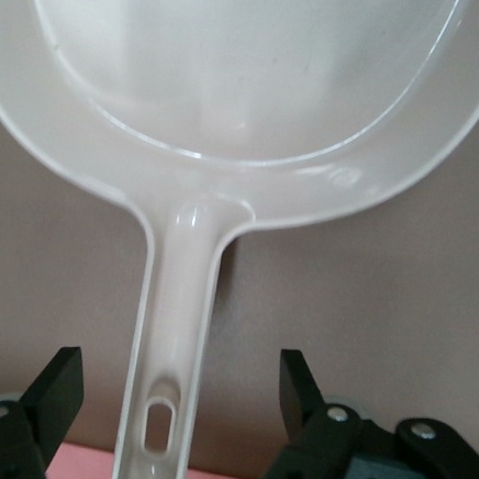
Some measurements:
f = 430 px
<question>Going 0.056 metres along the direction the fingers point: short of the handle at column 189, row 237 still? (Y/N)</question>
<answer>N.</answer>
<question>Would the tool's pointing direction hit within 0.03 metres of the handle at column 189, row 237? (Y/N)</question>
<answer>N.</answer>
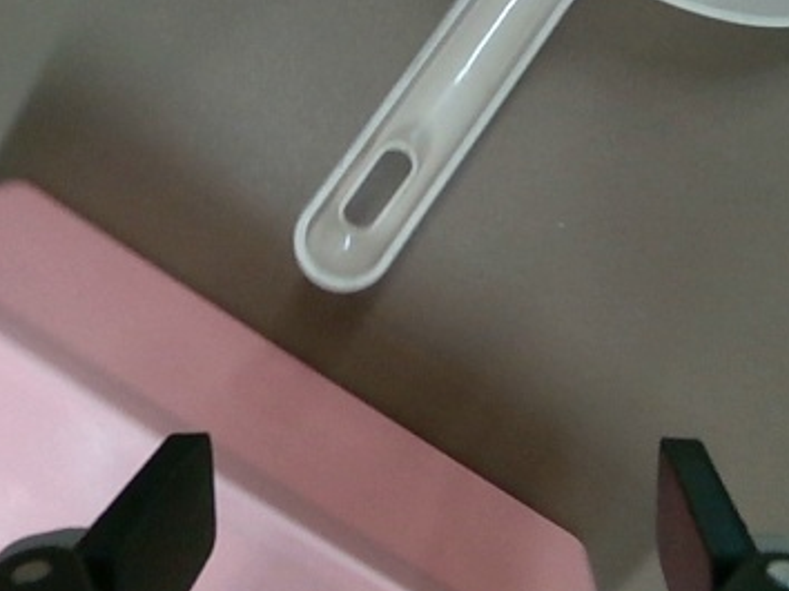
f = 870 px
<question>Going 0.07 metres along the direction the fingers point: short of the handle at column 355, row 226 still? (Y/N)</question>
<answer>Y.</answer>
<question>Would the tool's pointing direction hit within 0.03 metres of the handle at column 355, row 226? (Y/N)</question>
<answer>N.</answer>
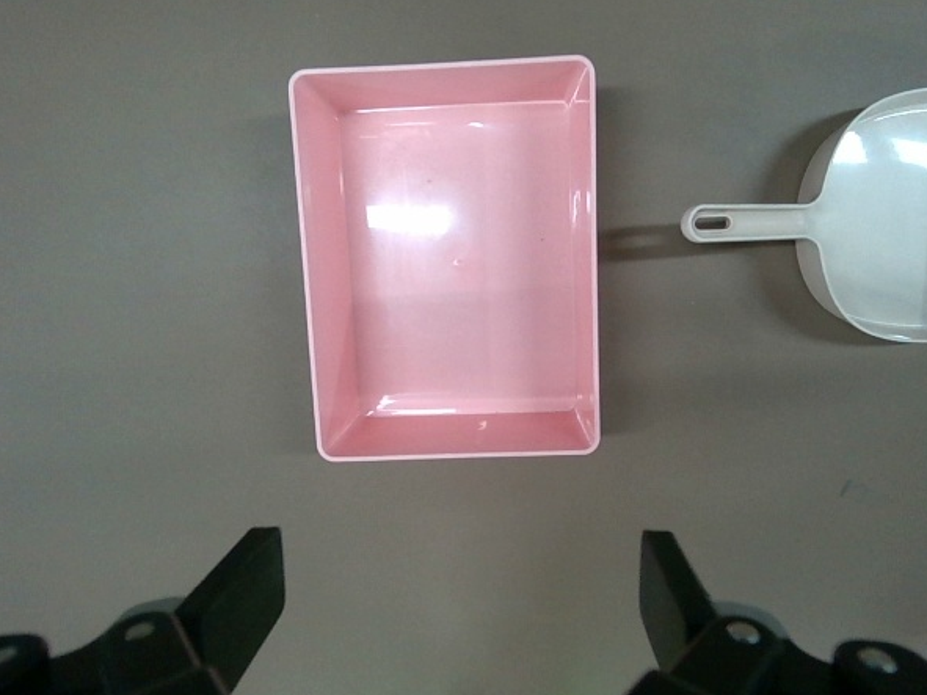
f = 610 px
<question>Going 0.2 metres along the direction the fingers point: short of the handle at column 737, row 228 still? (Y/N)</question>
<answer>Y.</answer>
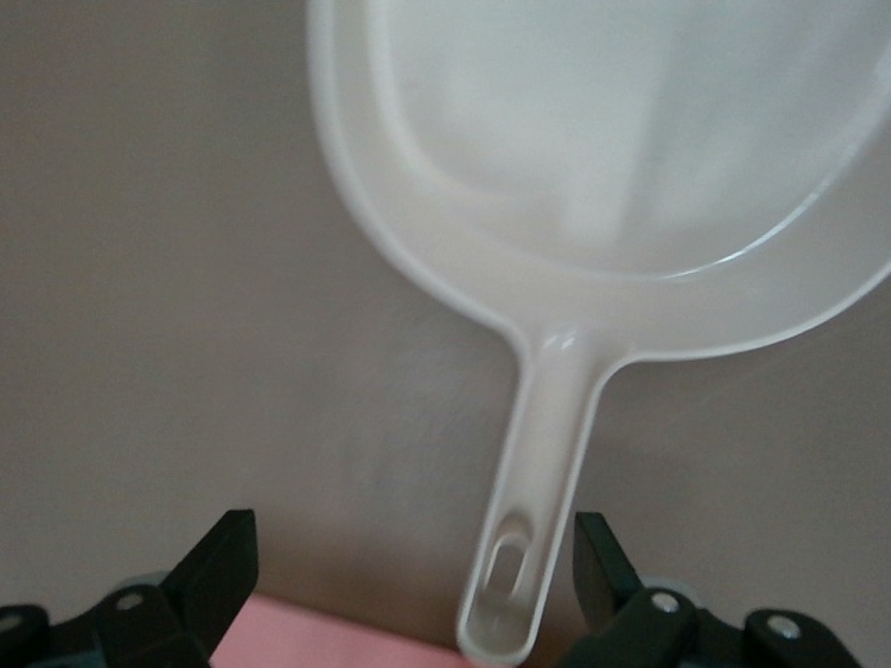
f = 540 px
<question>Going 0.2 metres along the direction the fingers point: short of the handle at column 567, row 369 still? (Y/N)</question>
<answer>N.</answer>
